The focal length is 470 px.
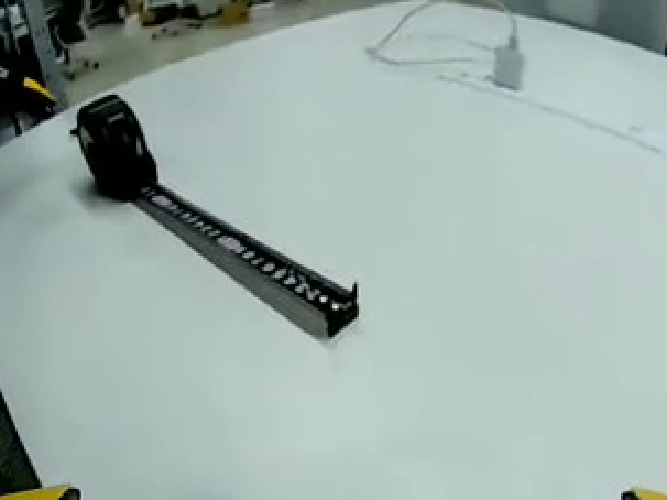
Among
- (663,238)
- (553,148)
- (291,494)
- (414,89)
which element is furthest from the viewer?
(414,89)

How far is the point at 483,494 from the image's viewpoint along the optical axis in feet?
0.539

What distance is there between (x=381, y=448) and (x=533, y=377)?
8.1 cm

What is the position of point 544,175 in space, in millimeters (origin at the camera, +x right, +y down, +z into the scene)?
(164, -59, 333)

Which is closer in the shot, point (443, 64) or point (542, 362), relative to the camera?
point (542, 362)

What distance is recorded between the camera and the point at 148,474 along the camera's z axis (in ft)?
0.595

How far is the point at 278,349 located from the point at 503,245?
151 millimetres

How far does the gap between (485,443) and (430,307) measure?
0.274 feet

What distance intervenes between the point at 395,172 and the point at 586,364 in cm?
20.1

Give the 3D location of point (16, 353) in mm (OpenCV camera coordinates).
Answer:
(-201, 63, 240)

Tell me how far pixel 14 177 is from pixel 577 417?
0.573 m

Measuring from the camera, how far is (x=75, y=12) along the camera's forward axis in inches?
159.58

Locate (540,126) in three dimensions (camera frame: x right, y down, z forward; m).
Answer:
(0.193, -0.117, 0.396)

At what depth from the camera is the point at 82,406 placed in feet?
0.689

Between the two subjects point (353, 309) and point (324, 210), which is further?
point (324, 210)

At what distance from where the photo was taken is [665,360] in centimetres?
19.8

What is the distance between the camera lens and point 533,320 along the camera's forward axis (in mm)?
230

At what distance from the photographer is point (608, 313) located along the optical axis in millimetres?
227

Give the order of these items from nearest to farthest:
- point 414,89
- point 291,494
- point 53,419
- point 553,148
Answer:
point 291,494 → point 53,419 → point 553,148 → point 414,89

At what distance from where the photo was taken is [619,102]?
0.442 metres

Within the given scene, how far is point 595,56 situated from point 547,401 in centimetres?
59.7

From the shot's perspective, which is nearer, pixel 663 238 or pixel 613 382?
pixel 613 382

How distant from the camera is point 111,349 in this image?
23.9 centimetres
